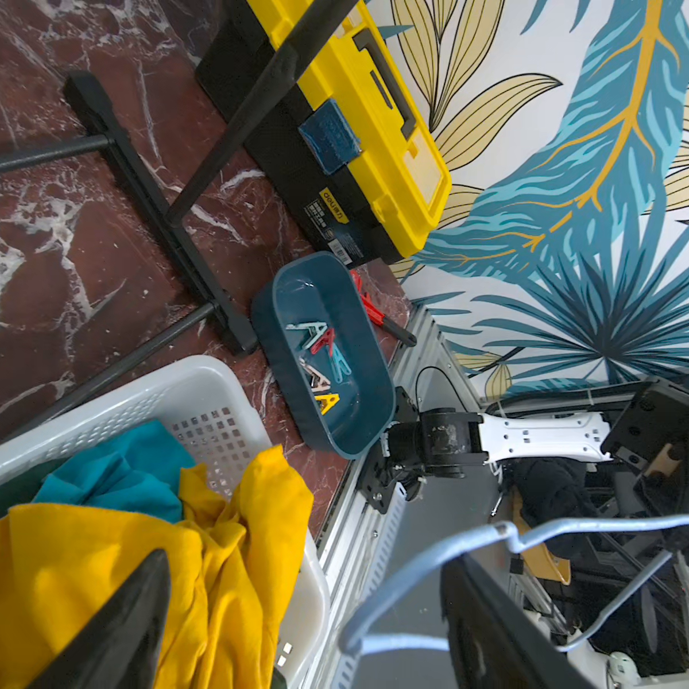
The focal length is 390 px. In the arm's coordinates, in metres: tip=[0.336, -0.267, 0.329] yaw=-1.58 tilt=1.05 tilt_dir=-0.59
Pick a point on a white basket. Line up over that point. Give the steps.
White basket: pixel (190, 393)
Where the gripper would land: (94, 522)
Gap right in the picture ≈ 0.082 m
Gap up in the picture ≈ 0.090 m
Picture right, in the arm's axes = (cos(yaw), sin(yaw)) = (cos(-1.58), sin(-1.58)) = (-0.009, -1.000)
Picture up, in the arm's axes = (-sin(yaw), cos(yaw)) = (1.000, -0.009)
Move = gap right × picture right + gap up × picture up = 0.082 × (-0.009, -1.000) + 0.090 × (1.000, -0.009) = (0.089, -0.083) m
New position = tip + move = (0.336, -0.267) + (0.089, -0.083) = (0.425, -0.350) m
Length of the move = √(0.089² + (-0.083)²) = 0.122 m
Lined up to begin with (within 0.02 m)? 0.122 ≥ 0.02, so no
